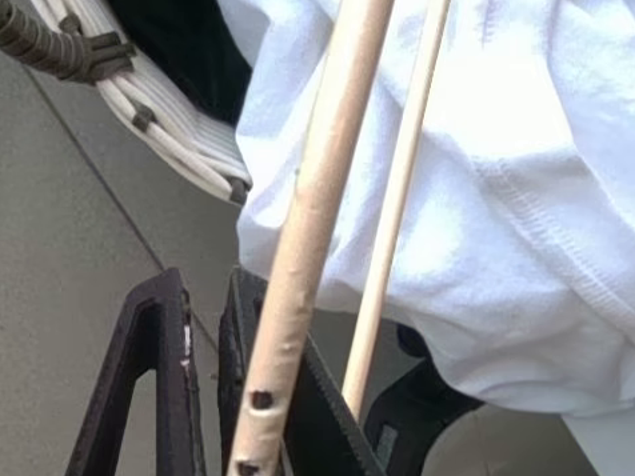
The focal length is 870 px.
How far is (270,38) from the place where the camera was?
0.312m

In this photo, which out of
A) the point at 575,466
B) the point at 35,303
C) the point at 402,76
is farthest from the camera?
the point at 35,303

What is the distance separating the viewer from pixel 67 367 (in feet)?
2.183

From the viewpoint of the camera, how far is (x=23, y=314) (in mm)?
646

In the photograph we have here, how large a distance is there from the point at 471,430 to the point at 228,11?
24.4 cm

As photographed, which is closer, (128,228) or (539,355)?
(539,355)

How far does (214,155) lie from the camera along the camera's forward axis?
13.07 inches

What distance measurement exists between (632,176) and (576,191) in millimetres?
20

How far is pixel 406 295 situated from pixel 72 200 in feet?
1.255

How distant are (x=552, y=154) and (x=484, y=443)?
0.671 feet

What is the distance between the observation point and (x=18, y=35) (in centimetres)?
25.5

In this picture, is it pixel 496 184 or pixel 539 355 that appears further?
pixel 539 355

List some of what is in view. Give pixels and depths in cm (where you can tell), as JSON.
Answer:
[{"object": "thin cream hanger", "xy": [326, 163]}, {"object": "garment", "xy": [606, 111], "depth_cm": 30.6}]

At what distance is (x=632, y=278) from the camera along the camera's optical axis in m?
0.325

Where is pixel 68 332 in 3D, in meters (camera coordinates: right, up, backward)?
(-0.195, -0.073, -0.662)

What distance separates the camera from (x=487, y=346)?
1.195 ft

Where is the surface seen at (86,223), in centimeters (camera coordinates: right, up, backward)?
(-17.7, 1.2, -65.4)

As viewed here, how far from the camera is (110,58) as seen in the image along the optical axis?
30.8cm
